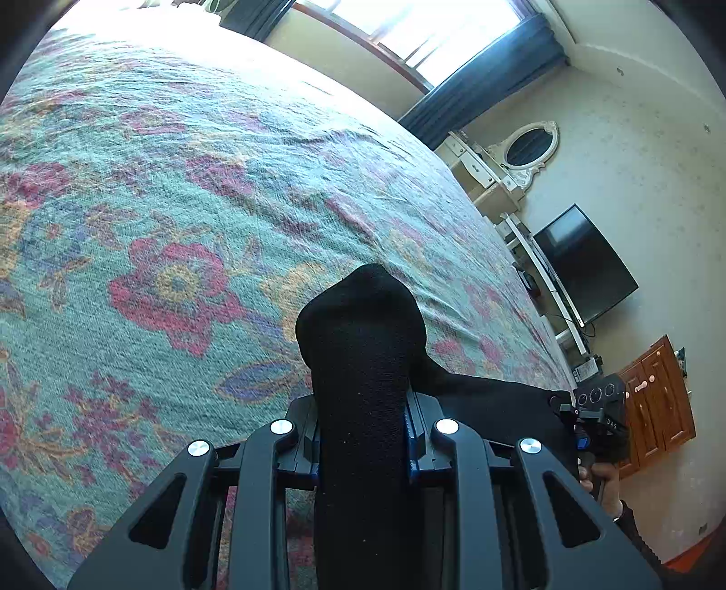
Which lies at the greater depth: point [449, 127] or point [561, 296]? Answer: My answer is point [449, 127].
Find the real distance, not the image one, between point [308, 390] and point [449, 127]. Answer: ~330.2 centimeters
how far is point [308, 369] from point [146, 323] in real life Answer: Estimated: 9.6 centimeters.
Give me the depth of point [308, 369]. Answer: Its depth is about 15.8 centimeters.
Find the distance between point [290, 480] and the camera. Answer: Maybe 6.4 centimeters.
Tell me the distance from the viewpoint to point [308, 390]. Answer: Estimated at 15.0 centimeters.
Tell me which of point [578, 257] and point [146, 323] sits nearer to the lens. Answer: Pretty sure it's point [146, 323].
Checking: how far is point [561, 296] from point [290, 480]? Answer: approx 203.8 centimeters
